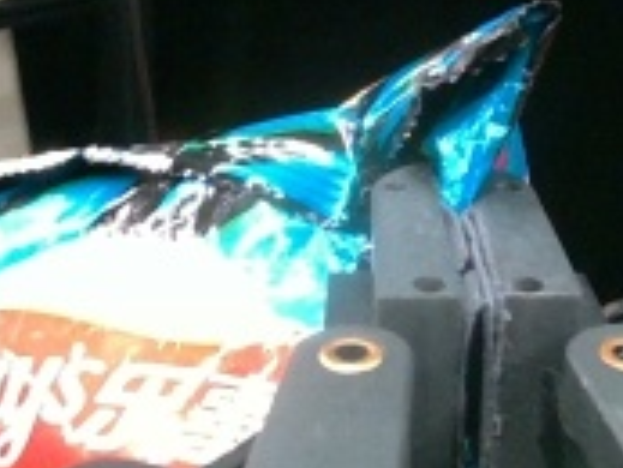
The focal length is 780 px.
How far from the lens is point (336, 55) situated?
1.469 meters

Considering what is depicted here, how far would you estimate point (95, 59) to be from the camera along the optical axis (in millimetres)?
1474

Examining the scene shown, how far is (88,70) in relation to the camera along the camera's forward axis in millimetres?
1469

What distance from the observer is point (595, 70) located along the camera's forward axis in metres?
1.233

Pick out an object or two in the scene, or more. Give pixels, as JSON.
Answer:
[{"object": "bag", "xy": [149, 304]}]

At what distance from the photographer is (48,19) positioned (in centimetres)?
135.7

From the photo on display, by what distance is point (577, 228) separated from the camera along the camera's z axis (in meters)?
1.346

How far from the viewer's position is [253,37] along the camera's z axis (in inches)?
60.93

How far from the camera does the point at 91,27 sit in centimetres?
143.7
